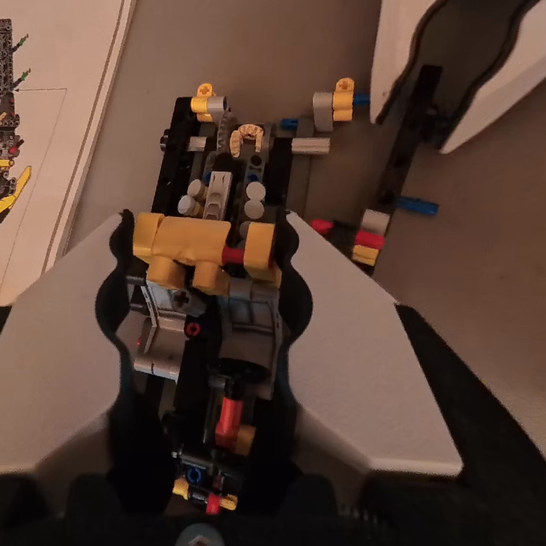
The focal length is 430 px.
Input: Please tell me whether the point at [441, 124] or the chassis at [224, 184] is farther from the camera.
Output: the point at [441, 124]
Input: How far is it from the chassis at [224, 184] over to the point at [401, 130]? (in millimetres)
Output: around 77 millimetres
Input: i need the depth for the point at [401, 130]
(in millimetres)
Output: around 182 millimetres
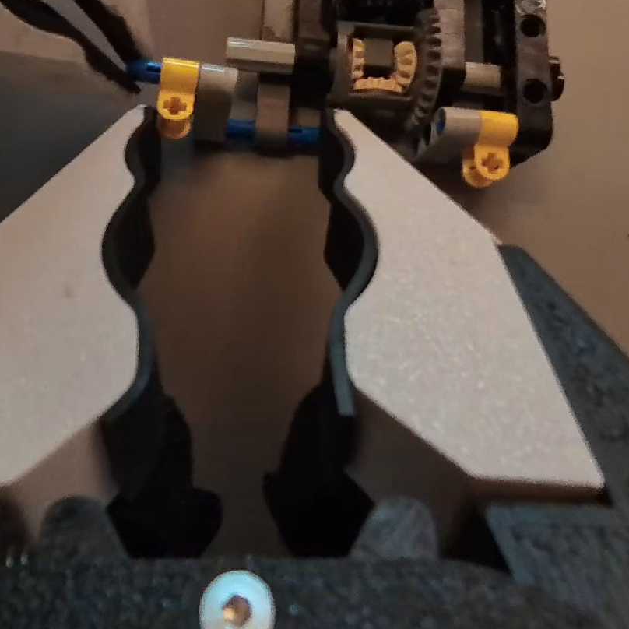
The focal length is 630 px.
Input: Please tell me whether the blue pin at [145, 68] or the point at [386, 509] is farther from the camera.
Output: the blue pin at [145, 68]
Input: How far is it from the blue pin at [145, 68] over to the point at [311, 600]? (in millimetres)
Output: around 105 millimetres
Input: i need the depth for the point at [108, 613]
(in millimetres)
Output: around 54 millimetres
